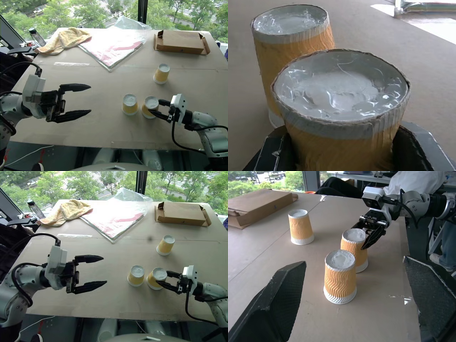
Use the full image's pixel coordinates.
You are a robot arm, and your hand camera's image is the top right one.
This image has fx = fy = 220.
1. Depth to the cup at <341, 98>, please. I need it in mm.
About 79mm.
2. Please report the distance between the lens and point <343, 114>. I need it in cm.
About 7.1cm.
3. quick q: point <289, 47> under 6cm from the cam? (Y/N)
N.
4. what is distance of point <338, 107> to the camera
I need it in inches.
About 2.9in.
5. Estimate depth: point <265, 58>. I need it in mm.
About 133mm.
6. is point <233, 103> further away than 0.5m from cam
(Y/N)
N.
